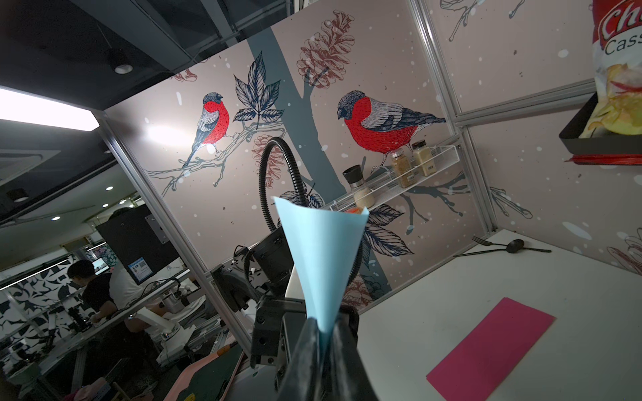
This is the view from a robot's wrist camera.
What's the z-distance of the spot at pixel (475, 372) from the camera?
489 mm
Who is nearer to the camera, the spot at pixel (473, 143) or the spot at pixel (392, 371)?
the spot at pixel (392, 371)
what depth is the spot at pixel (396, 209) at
854 mm
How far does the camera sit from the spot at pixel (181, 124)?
705 mm
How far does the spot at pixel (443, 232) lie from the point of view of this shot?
885 mm
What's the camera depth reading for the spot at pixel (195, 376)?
923 mm
